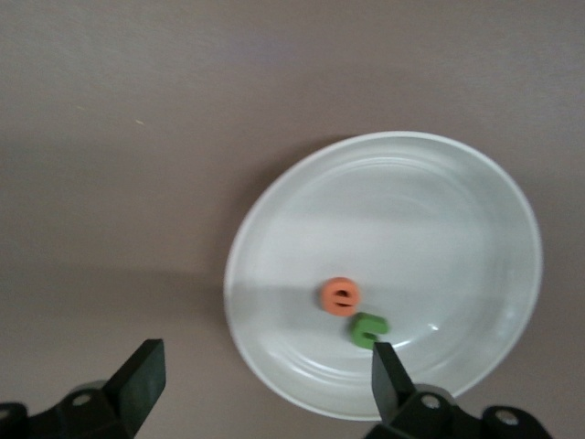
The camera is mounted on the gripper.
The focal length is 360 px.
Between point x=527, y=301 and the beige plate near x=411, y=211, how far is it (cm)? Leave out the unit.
9.7
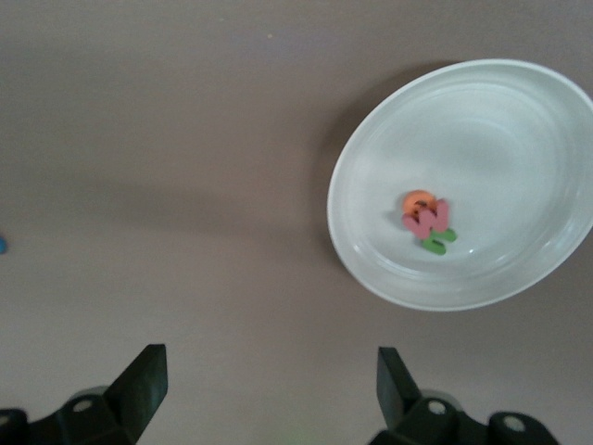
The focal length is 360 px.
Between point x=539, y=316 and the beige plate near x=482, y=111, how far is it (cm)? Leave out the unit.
21.2
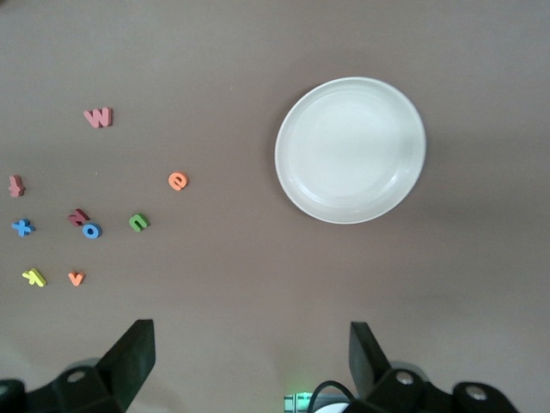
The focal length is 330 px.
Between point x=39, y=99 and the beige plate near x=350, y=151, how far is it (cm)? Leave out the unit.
43.6
